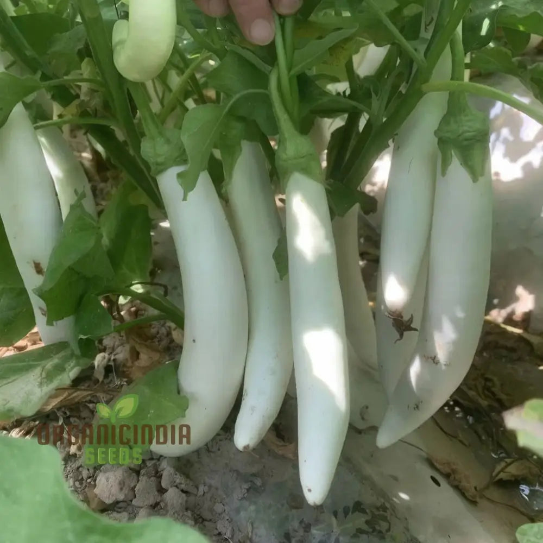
the green leaf at pixel <74, 265> depth (from camera) = 66.0 centimeters
lens-to-white eggplant at pixel <316, 335> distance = 60.2 centimeters
range to the spot at pixel <278, 359> = 66.9 centimeters
